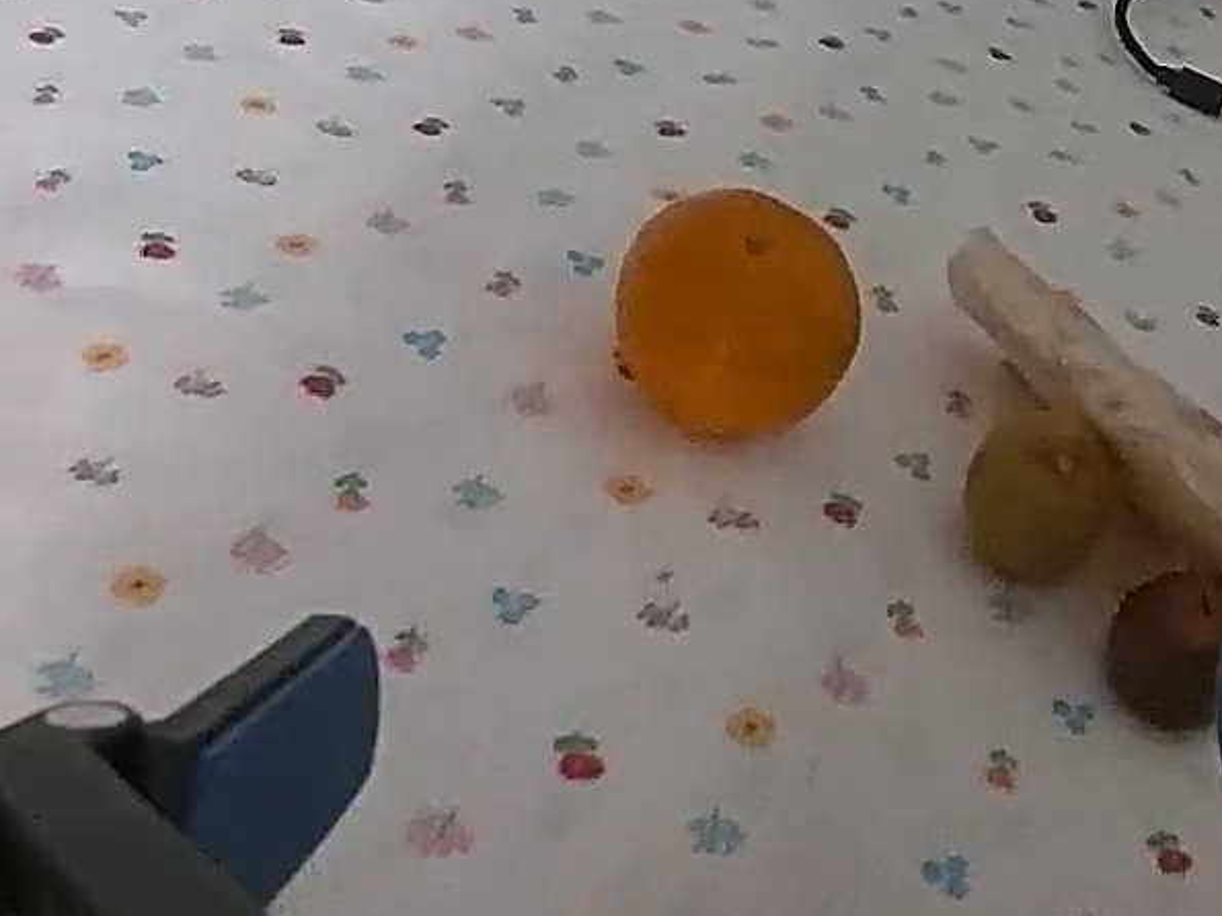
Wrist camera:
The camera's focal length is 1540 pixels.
Prompt: To retreat from the yellow-green fruit located at column 1044, row 475, should a gripper at the image's centre head left or right in the picture?
Response: left

Prompt: A hand reaching in from which edge of the photo is more likely to knock the yellow-green fruit located at column 1044, row 475, right or left?
Response: right

